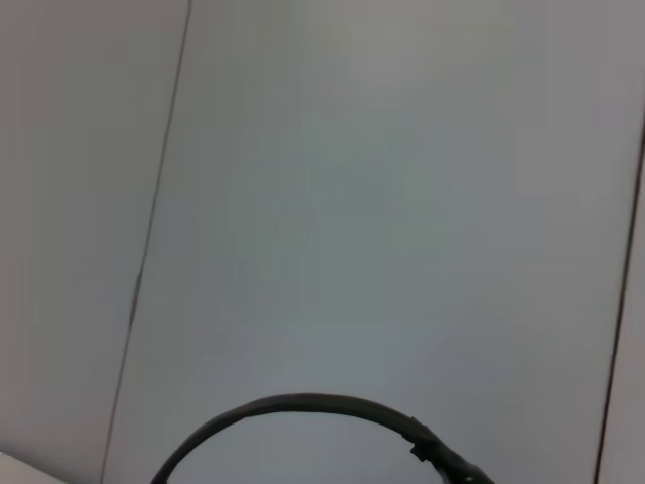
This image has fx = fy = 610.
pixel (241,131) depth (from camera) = 20.4 inches.
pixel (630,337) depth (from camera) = 14.7 inches.
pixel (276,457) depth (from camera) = 18.5 inches.
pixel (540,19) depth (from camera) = 16.4 inches.
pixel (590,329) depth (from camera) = 15.1 inches.
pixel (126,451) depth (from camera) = 21.2 inches.
